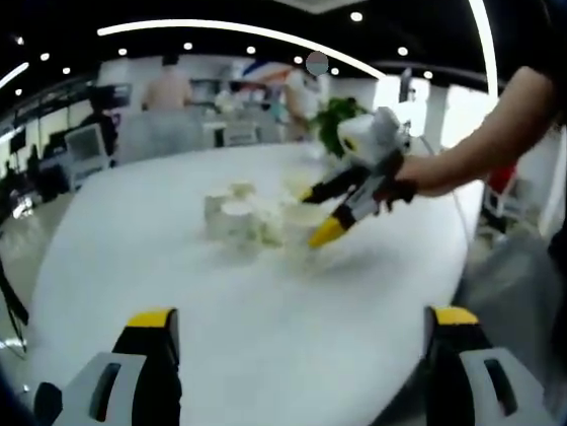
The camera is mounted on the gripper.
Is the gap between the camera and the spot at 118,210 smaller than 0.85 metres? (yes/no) Yes
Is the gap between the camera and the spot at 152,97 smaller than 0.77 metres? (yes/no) No
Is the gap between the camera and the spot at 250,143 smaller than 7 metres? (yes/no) Yes
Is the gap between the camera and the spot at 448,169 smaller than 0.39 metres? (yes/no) Yes
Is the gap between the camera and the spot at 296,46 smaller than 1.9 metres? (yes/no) No
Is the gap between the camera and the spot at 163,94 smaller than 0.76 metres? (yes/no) No
